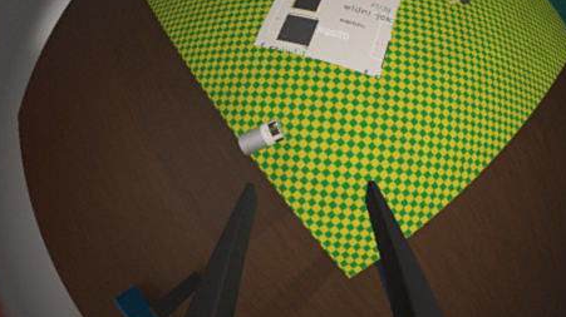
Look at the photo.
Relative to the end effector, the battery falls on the left.
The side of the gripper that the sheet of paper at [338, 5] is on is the right.
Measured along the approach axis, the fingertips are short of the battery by 188 mm.
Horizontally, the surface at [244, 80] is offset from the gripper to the left.
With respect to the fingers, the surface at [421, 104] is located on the right.
